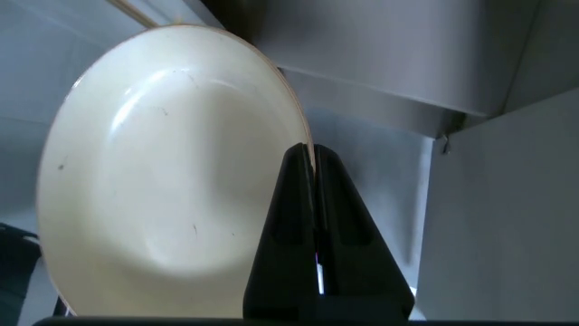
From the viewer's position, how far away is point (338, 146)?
835mm

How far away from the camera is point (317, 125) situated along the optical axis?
0.82 metres
